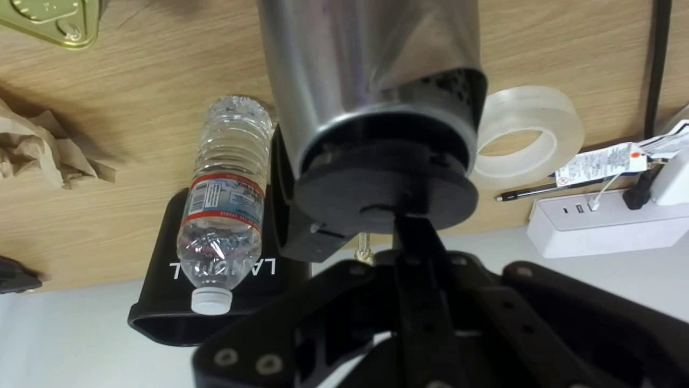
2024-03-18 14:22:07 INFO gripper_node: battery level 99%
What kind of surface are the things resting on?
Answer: A light wood-grain surface
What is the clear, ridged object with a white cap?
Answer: A plastic water bottle
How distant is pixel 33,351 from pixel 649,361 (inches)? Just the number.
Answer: 38.9
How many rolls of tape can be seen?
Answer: One
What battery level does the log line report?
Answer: 99%
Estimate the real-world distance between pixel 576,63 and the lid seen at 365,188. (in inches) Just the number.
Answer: 12.6
